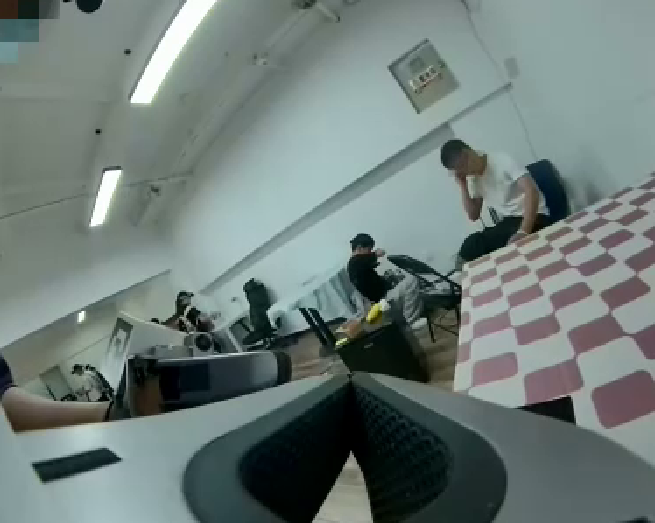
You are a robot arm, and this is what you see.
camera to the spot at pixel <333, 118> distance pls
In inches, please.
Depth: 97.8 inches.
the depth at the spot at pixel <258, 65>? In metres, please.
It's 2.213 metres away.
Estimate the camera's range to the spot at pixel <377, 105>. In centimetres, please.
Depth: 224.5 centimetres.
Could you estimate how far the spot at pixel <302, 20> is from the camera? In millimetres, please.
1992 millimetres from the camera.
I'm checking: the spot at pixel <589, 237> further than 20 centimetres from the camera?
yes
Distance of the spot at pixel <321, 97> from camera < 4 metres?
yes
